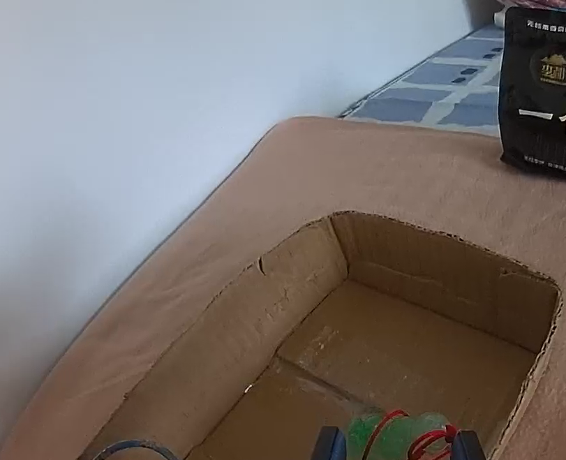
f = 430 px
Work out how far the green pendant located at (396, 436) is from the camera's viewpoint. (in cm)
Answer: About 20.3 cm.
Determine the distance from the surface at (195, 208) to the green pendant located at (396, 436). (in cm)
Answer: About 37.2 cm.
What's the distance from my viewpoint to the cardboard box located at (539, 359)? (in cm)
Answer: About 14.8 cm.
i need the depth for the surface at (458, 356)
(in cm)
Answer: About 22.8 cm.
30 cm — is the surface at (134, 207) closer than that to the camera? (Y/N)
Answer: N.
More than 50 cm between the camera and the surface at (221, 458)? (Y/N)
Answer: N.
